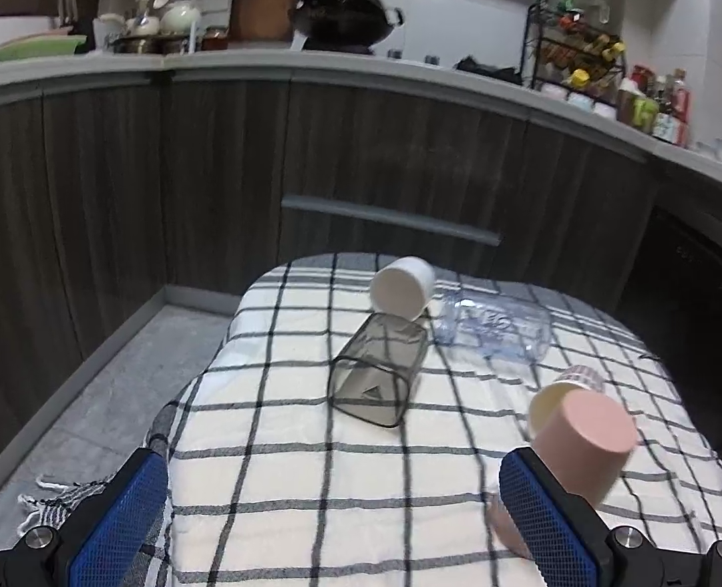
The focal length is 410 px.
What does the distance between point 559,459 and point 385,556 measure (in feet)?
0.401

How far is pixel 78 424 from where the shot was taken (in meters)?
0.791

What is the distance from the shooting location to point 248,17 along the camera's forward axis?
1.302 meters

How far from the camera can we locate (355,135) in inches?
38.48

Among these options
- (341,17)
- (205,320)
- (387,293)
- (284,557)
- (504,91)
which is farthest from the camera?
(205,320)

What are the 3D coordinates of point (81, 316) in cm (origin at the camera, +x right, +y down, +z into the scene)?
(-67.7, 4.1, 83.2)

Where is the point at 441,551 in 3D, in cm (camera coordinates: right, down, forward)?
(5.5, 16.5, 22.4)

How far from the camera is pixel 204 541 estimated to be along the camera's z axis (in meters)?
0.204

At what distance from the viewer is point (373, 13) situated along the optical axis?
3.275 feet

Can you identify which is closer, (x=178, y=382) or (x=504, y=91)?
(x=504, y=91)

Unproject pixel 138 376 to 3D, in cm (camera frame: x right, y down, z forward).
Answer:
(-60.4, 21.7, 98.2)

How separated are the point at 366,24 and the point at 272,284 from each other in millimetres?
958

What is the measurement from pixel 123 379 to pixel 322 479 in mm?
931

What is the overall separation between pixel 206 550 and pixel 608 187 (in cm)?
114.1

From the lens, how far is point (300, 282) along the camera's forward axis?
531 millimetres

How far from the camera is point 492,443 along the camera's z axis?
0.323m

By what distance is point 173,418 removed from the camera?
0.291m

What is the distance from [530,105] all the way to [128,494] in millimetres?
1046

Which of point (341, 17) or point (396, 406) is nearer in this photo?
point (396, 406)

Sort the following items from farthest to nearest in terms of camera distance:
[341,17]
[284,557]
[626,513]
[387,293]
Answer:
[341,17] → [387,293] → [626,513] → [284,557]

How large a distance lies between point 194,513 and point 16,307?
696mm

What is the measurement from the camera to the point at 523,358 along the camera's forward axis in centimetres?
41.7

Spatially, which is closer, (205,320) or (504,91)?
(504,91)
